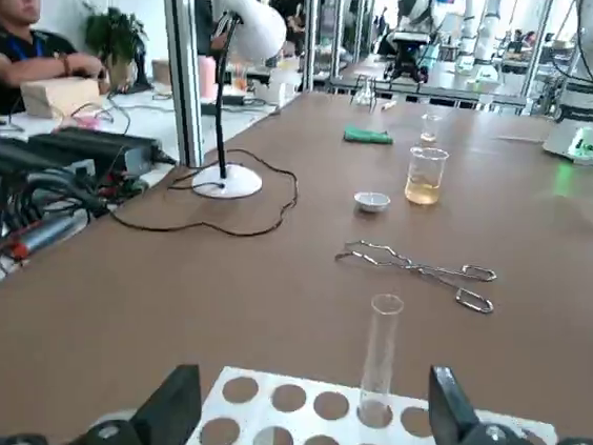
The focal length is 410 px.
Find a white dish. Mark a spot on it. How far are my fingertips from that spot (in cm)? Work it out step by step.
Where the fingertips would meet: at (316, 372), depth ~ 15.6 cm
White dish: at (370, 202), depth ~ 76.6 cm
Forward = object depth - fingertip depth = 76.6 - 15.6 = 61.0 cm
Right of the fingertips ~ 6.9 cm
Down from the fingertips ~ -12.2 cm
Total distance = sqrt(forward**2 + right**2 + down**2) = sqrt(61.0**2 + 6.9**2 + (-12.2)**2) = 62.6 cm
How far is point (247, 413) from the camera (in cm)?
25.1
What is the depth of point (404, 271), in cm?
59.4
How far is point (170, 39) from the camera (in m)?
0.782
